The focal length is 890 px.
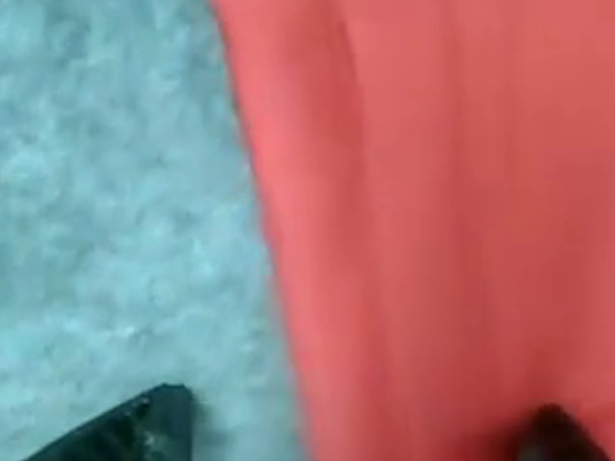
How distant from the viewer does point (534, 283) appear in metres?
0.116

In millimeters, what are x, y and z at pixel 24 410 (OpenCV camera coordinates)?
(-38, 24, 118)

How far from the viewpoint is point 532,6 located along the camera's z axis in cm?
10.0

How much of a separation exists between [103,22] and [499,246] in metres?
0.055

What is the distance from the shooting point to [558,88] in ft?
0.343

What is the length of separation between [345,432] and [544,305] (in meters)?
0.031

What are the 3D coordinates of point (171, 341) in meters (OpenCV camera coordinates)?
(-0.018, 0.014, 0.115)

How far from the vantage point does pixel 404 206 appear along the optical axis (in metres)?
0.109

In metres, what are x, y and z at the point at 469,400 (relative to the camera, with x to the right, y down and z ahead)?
(0.022, 0.023, 0.123)

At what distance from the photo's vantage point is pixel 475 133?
0.106 m

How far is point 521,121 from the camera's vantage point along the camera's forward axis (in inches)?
4.17

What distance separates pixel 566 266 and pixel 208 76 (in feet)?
0.167

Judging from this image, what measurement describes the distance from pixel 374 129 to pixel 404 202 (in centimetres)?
1.0

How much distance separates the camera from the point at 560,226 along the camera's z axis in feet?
0.369

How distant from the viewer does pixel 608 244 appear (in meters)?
0.114

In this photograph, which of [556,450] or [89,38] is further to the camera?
[556,450]

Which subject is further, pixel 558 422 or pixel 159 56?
pixel 558 422

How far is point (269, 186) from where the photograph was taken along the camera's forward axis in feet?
0.345

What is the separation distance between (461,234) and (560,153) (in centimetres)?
1.5
